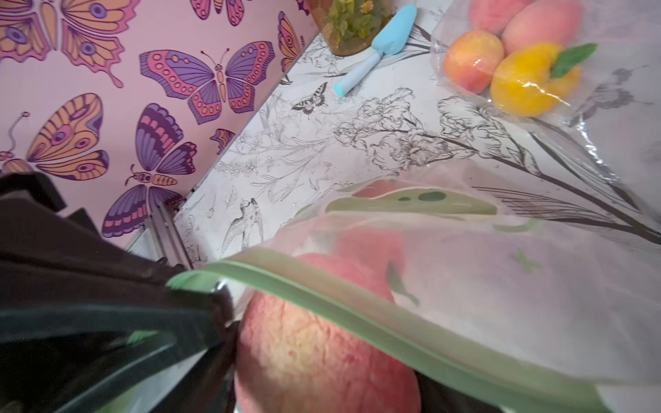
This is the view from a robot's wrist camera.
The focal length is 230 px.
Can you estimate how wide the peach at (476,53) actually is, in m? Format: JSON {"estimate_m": 0.063}
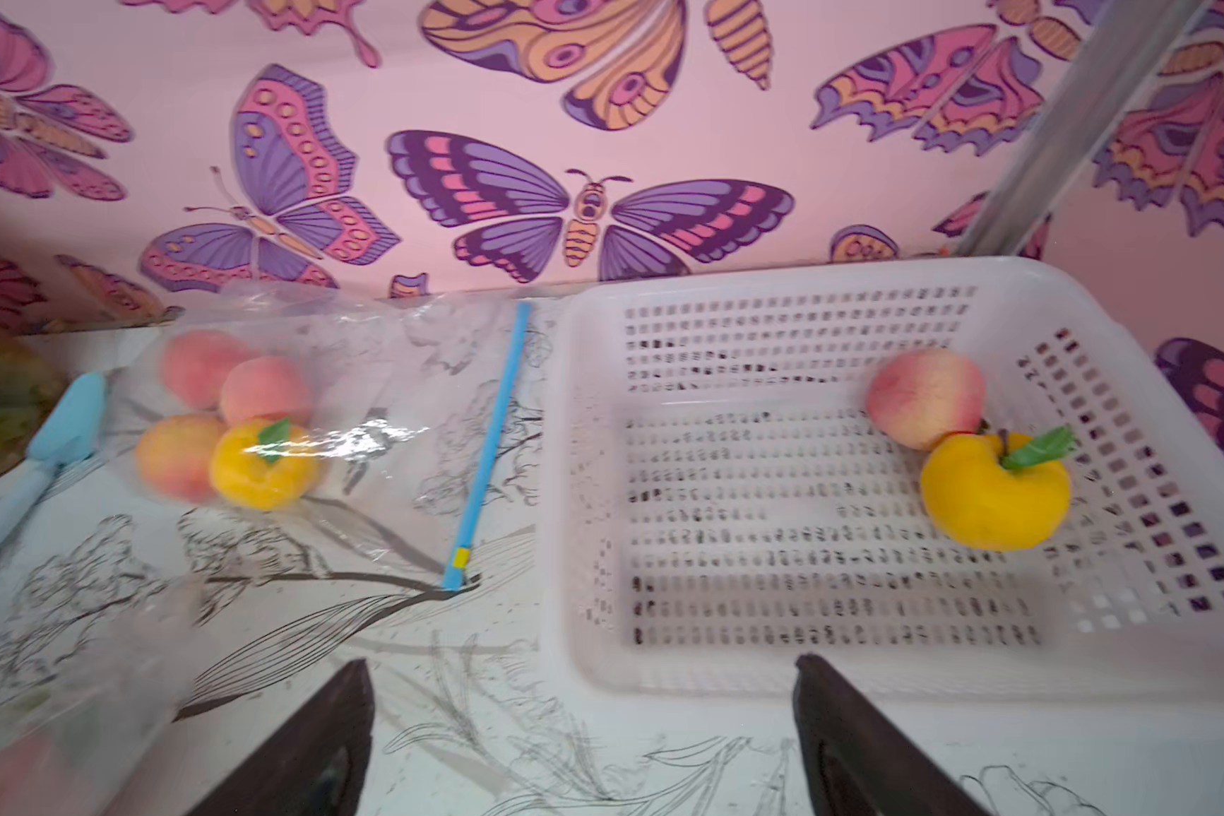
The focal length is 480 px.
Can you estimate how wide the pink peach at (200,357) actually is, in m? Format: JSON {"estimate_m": 0.058}
